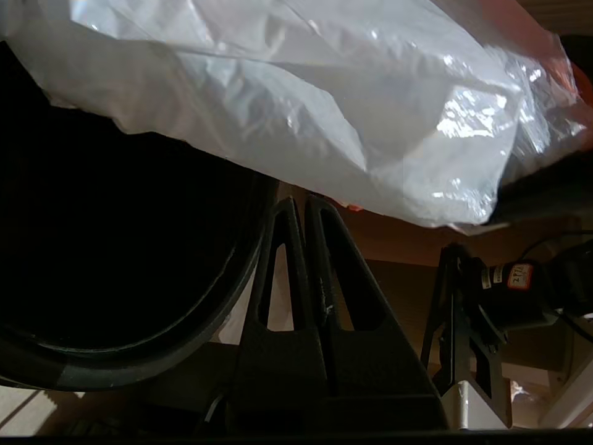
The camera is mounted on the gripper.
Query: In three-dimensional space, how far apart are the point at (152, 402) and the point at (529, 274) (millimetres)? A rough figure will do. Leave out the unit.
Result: 499
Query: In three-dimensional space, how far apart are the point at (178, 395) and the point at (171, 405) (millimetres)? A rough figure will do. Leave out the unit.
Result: 15
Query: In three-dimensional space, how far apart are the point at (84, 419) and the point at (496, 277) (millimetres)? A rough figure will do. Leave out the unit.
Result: 545
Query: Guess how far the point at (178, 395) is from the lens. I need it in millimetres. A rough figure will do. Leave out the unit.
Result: 502
